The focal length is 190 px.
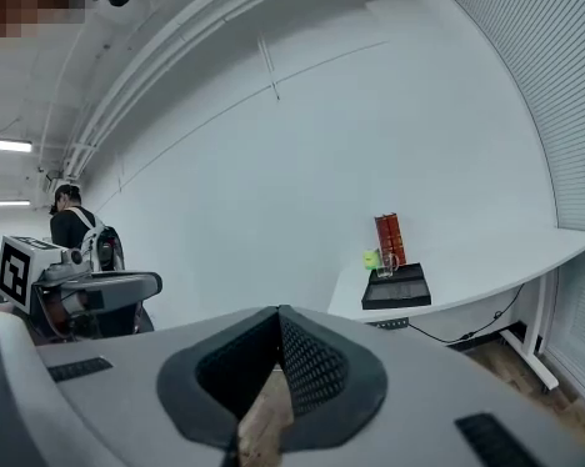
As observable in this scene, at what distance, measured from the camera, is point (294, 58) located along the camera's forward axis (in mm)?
1056

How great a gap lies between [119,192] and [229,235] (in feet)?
6.850

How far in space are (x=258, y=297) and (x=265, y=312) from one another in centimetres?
139.9

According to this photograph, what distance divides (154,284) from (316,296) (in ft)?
3.895

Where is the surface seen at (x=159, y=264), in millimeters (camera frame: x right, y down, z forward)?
(-1455, 369, 1799)

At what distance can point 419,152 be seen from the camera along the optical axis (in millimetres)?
928

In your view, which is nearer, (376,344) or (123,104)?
(376,344)

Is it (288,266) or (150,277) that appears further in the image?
(288,266)

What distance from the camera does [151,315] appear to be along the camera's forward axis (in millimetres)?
2036

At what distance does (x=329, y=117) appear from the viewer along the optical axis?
106.2cm

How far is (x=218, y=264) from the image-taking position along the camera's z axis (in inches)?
59.10

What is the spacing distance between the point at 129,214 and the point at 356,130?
2695mm

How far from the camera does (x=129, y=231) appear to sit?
1975 millimetres

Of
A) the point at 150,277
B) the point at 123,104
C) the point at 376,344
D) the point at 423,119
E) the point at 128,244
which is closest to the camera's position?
the point at 376,344

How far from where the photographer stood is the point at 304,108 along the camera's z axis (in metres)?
1.101

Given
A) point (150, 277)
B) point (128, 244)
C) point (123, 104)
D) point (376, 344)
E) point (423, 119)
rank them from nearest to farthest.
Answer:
1. point (376, 344)
2. point (150, 277)
3. point (423, 119)
4. point (123, 104)
5. point (128, 244)

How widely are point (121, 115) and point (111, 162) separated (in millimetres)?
1155

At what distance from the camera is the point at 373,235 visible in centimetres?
108.6

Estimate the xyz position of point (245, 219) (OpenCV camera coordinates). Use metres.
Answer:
(-0.344, -0.103, 1.352)

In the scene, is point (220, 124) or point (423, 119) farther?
point (220, 124)

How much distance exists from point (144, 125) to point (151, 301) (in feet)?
7.292

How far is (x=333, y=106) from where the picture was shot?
104.2cm

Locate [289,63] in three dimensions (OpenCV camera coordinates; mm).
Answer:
(-2, -1258, 1075)
